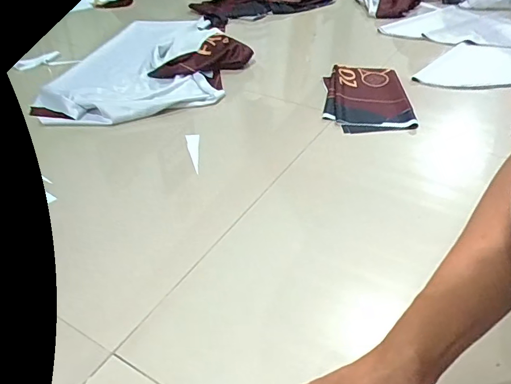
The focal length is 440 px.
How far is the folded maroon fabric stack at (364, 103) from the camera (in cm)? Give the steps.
Endpoints: (322, 116), (416, 117)
Physical span: about 19.3 cm
Span in pixels = sqrt((416 - 322)^2 + (117 - 116)^2) = 94 px
Depth = focal length * physical span / span in pixels = 440 * 19.3 / 94 = 90.3 cm
